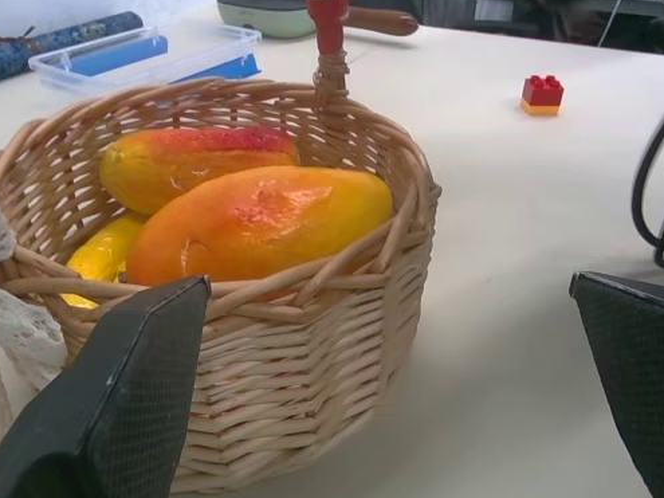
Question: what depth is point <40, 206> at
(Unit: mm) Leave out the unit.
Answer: 249

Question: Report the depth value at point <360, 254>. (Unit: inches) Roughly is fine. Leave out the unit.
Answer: 7

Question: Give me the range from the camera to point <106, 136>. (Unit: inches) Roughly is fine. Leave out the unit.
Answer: 11

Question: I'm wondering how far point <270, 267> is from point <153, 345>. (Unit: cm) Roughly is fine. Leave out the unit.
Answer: 12

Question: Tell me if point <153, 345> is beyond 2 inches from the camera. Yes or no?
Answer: yes

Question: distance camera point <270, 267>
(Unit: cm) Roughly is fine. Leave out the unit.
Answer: 20

